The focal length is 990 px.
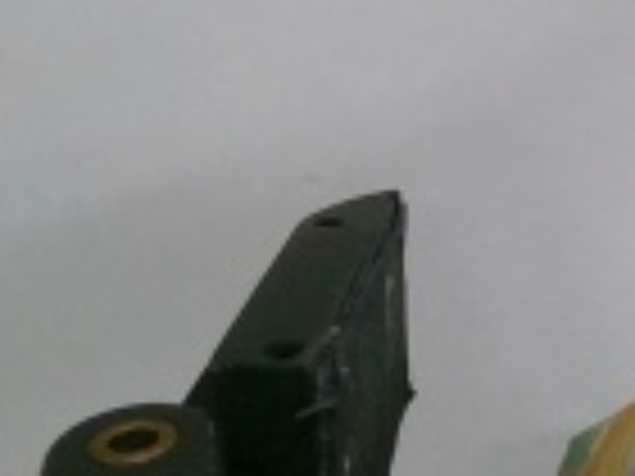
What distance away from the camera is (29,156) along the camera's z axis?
253 mm

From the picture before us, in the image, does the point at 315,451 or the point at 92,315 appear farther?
the point at 92,315

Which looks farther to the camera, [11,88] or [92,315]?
[11,88]

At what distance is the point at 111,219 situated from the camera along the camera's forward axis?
24.9 cm

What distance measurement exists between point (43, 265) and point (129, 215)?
0.023m

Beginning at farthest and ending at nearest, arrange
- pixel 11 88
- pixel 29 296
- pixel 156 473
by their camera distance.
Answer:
pixel 11 88 → pixel 29 296 → pixel 156 473

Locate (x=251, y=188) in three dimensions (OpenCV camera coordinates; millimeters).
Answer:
(-15, -13, 263)

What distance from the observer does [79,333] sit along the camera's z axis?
0.233 metres

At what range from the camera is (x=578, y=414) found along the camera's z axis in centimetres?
25.3

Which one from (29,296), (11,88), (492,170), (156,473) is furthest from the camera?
(492,170)

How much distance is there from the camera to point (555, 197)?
0.941 feet

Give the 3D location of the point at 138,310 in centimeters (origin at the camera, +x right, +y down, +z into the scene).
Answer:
(-3.9, 1.7, 24.0)

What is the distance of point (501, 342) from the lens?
25.9 cm

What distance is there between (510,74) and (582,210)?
0.167 feet

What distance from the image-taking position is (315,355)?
77mm

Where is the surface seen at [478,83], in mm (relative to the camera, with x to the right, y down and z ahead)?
(50, -47, 301)

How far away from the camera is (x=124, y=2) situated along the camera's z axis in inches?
11.09

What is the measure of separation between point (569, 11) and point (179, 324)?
175 mm

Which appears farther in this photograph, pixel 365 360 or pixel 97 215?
pixel 97 215

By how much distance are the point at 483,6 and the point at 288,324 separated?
256 millimetres

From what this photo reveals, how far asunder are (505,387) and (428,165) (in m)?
0.069

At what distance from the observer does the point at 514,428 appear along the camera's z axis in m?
0.247

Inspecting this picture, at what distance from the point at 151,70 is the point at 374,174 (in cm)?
6.3
